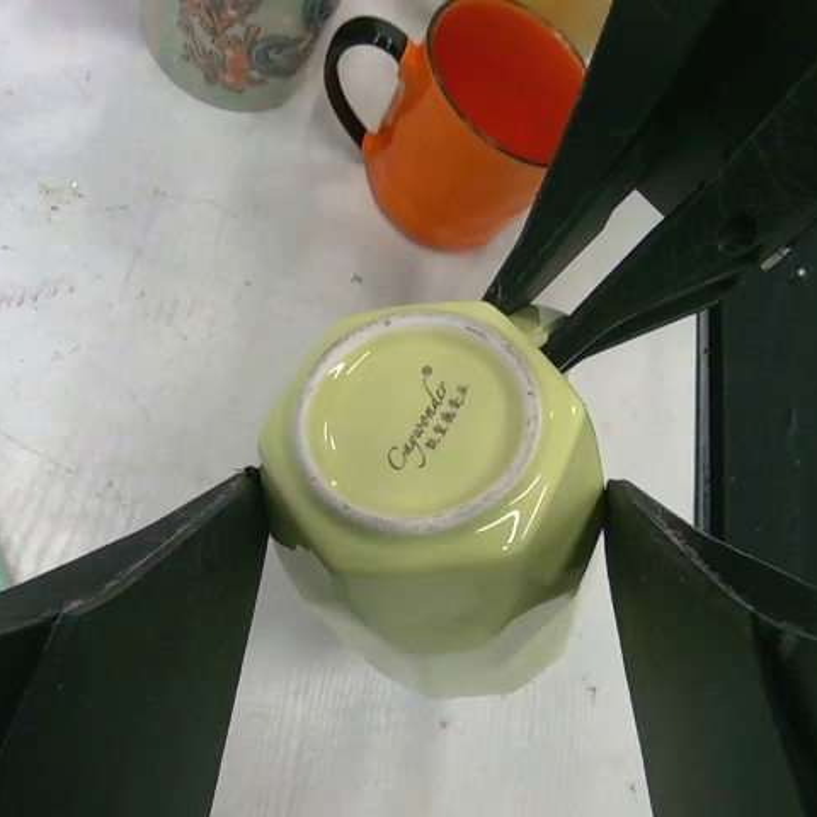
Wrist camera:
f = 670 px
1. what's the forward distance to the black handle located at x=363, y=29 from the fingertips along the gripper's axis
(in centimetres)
~21.3 centimetres.
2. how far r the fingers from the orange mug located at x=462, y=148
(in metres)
~0.181 metres.
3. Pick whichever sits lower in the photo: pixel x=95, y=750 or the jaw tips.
Pixel x=95, y=750.
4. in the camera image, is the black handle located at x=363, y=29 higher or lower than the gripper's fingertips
Higher.
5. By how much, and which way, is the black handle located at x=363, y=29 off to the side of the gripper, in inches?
Left: 1.4 inches.
